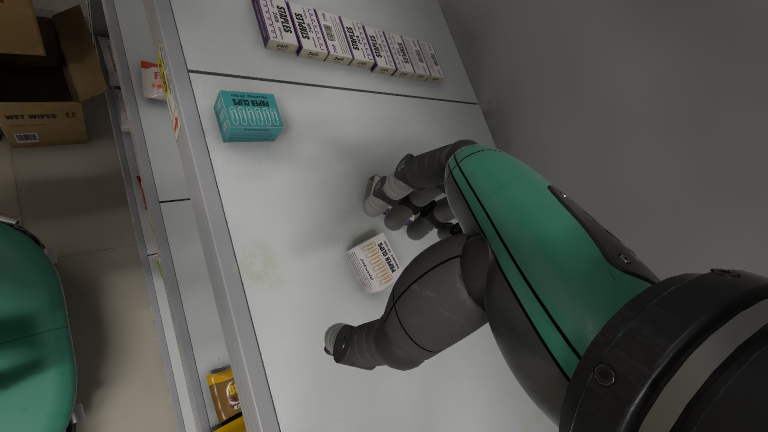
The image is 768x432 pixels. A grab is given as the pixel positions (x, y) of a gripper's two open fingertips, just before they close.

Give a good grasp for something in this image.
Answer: [[204, 95], [285, 139]]

